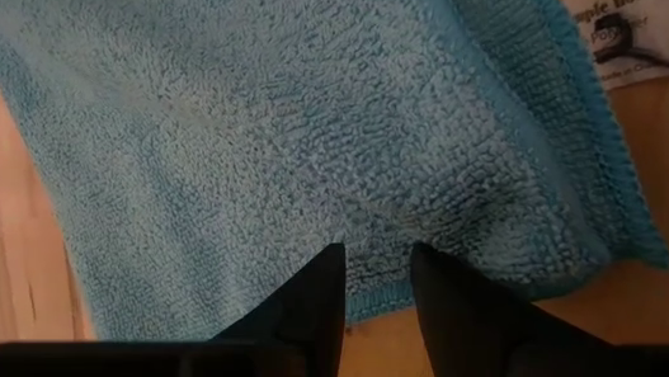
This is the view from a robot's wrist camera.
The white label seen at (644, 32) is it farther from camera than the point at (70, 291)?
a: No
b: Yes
a

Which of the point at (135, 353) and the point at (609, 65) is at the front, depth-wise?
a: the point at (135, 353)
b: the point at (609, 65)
a

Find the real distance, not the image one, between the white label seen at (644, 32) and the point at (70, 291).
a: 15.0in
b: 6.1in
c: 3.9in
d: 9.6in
d

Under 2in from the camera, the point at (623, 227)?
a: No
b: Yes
a

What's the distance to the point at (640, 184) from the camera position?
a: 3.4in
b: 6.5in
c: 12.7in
a

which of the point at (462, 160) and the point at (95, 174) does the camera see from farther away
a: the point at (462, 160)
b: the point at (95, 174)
b

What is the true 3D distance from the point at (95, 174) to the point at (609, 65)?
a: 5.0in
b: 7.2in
b

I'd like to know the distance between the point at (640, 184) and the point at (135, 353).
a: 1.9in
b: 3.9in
b

